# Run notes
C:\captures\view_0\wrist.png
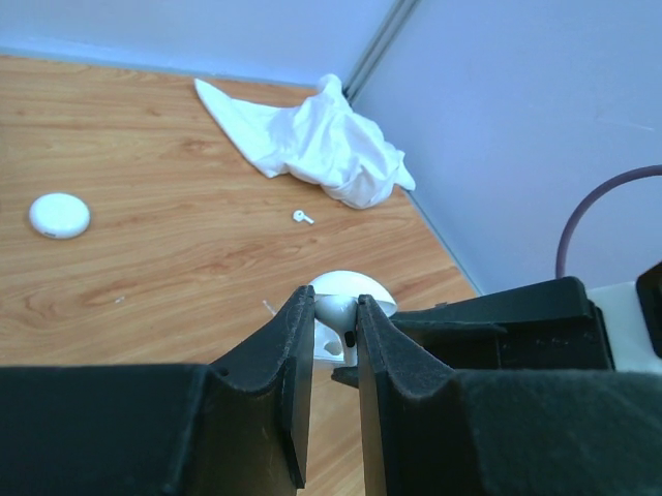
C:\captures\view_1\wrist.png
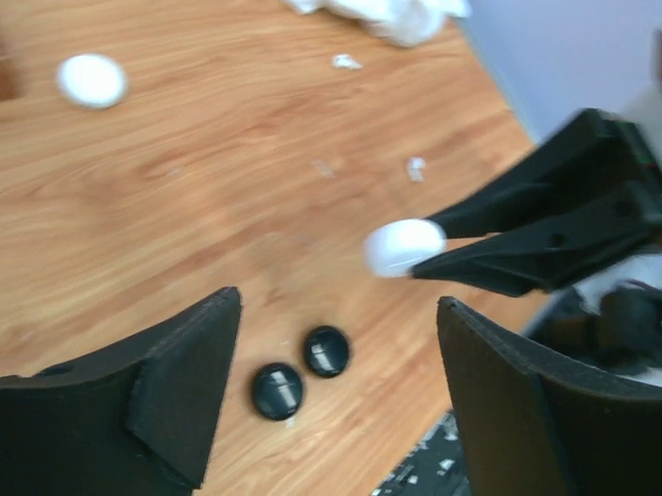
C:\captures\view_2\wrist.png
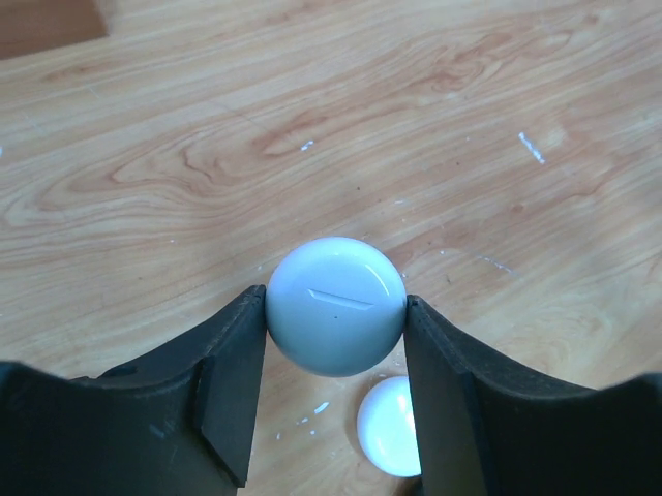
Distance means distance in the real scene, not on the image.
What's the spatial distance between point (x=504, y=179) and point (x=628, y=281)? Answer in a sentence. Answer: The segment joining point (x=504, y=179) and point (x=628, y=281) has a length of 4.3 inches.
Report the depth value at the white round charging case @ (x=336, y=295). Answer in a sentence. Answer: From the viewpoint of this photo, the white round charging case @ (x=336, y=295) is 5.1 inches away.
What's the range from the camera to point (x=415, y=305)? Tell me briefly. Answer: The camera depth at point (x=415, y=305) is 5.1 inches.
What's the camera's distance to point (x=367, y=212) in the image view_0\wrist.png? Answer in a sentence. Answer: The distance from the camera to point (x=367, y=212) in the image view_0\wrist.png is 26.4 inches.
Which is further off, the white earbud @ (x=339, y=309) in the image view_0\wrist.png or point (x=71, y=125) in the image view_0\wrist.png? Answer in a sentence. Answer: Of the white earbud @ (x=339, y=309) in the image view_0\wrist.png and point (x=71, y=125) in the image view_0\wrist.png, the camera is farther from point (x=71, y=125) in the image view_0\wrist.png.
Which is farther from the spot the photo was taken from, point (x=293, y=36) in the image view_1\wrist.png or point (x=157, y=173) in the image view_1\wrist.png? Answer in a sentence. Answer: Between point (x=293, y=36) in the image view_1\wrist.png and point (x=157, y=173) in the image view_1\wrist.png, the object deeper in the scene is point (x=293, y=36) in the image view_1\wrist.png.
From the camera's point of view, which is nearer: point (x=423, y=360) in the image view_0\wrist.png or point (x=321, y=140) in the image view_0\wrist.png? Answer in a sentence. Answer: Between point (x=423, y=360) in the image view_0\wrist.png and point (x=321, y=140) in the image view_0\wrist.png, the one closer to the camera is point (x=423, y=360) in the image view_0\wrist.png.
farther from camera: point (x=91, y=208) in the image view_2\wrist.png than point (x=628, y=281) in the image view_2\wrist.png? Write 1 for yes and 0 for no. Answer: 0
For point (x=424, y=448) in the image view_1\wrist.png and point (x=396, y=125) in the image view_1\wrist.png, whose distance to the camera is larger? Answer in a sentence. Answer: In terms of distance to the camera, between point (x=424, y=448) in the image view_1\wrist.png and point (x=396, y=125) in the image view_1\wrist.png the larger belongs to point (x=396, y=125) in the image view_1\wrist.png.
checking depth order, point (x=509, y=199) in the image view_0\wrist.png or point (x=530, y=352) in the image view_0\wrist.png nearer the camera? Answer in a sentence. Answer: For point (x=509, y=199) in the image view_0\wrist.png versus point (x=530, y=352) in the image view_0\wrist.png, closer to the camera is point (x=530, y=352) in the image view_0\wrist.png.
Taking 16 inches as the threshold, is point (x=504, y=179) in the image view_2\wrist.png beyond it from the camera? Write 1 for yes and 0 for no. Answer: 0
